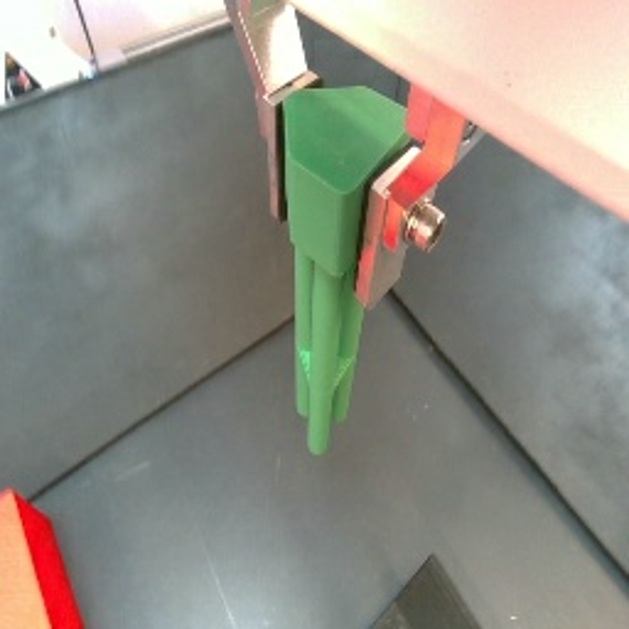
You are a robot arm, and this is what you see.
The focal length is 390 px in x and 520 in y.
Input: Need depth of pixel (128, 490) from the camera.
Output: 316 millimetres
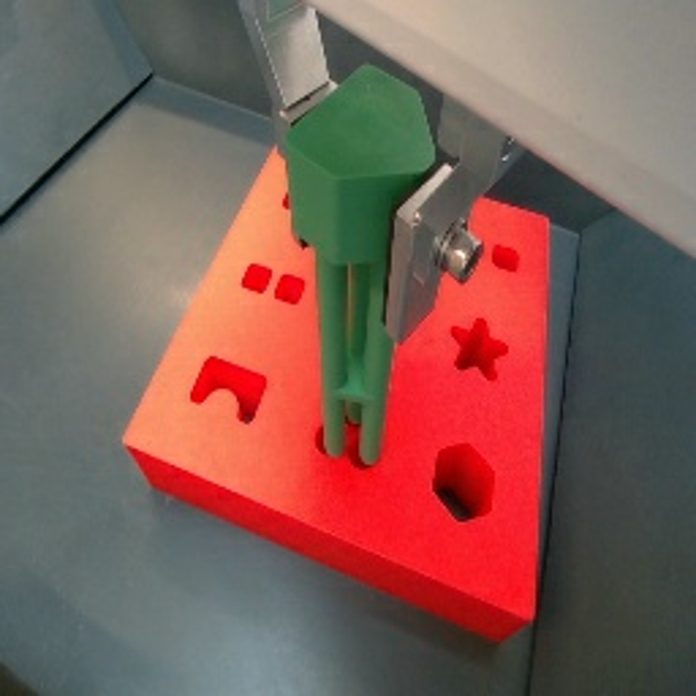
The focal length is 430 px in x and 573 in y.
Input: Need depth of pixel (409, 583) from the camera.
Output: 226 millimetres
